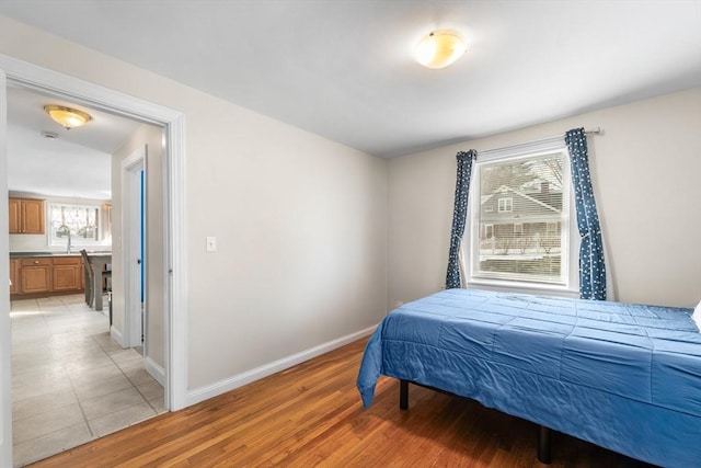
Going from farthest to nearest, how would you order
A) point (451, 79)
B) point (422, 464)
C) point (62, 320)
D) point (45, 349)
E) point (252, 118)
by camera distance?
point (62, 320), point (45, 349), point (252, 118), point (451, 79), point (422, 464)

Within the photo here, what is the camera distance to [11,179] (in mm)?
5312

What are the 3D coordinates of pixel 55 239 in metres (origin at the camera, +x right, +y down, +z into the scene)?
(-7.17, 0.13, 7.10)

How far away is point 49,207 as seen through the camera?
7000mm

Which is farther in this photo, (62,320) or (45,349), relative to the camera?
(62,320)

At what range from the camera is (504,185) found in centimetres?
332

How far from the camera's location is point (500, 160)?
3.30 meters

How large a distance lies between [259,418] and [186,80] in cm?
250

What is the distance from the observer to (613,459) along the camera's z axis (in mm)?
1648

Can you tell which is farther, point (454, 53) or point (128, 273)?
point (128, 273)

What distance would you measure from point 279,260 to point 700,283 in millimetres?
3457

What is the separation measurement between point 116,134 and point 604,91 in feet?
15.2

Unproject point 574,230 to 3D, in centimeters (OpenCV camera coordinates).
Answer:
(215, -3, 281)

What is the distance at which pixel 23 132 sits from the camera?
10.3 feet

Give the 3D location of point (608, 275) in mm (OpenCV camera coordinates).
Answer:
(2298, 371, 2605)

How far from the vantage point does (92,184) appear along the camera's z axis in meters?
5.90

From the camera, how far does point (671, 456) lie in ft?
4.13

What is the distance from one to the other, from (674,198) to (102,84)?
4.24m

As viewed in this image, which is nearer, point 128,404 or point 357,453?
point 357,453

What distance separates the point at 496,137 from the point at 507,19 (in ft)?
6.24

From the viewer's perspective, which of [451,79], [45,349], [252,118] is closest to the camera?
[451,79]

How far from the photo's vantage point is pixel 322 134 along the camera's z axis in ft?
10.7

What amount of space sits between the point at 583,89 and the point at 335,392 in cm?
312
